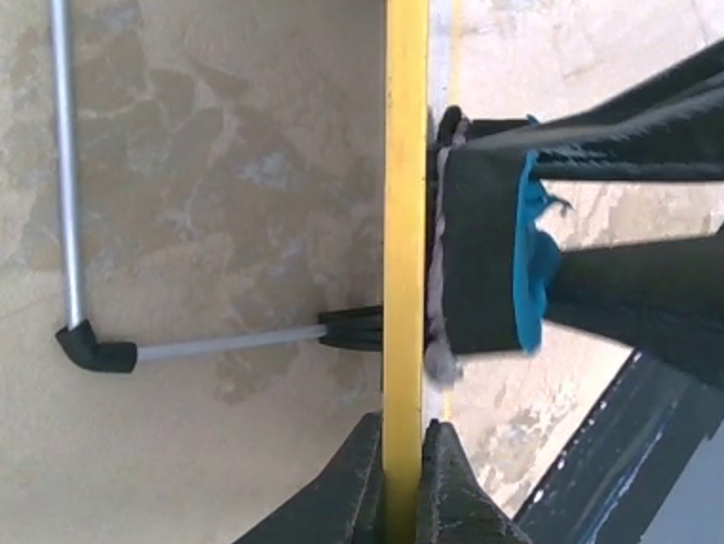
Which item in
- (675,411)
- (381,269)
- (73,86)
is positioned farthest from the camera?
(675,411)

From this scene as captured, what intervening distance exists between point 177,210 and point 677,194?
1.092 feet

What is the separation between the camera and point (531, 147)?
133 millimetres

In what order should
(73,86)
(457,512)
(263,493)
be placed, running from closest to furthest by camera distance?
(457,512), (73,86), (263,493)

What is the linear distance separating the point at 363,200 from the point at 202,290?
79 millimetres

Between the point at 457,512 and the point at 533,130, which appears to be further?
the point at 533,130

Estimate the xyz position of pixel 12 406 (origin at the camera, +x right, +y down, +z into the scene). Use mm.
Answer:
(-109, 42, 243)

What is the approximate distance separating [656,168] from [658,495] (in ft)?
1.398

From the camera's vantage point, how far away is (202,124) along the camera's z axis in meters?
0.270

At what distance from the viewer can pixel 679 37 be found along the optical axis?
0.444m

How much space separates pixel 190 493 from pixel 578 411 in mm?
240

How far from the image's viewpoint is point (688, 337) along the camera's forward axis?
0.400ft

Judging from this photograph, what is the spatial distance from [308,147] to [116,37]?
0.079 metres

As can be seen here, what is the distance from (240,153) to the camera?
0.279 meters

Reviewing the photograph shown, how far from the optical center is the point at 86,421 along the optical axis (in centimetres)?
25.7

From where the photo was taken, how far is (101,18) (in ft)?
0.809

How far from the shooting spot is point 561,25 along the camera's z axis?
0.377 m

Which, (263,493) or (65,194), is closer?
(65,194)

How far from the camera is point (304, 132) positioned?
0.295 metres

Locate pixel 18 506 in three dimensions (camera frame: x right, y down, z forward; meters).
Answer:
(-0.110, 0.076, 0.247)

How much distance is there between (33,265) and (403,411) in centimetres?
17.2

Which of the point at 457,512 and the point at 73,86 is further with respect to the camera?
the point at 73,86

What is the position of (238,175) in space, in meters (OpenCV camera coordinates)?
(-0.044, -0.035, 0.280)
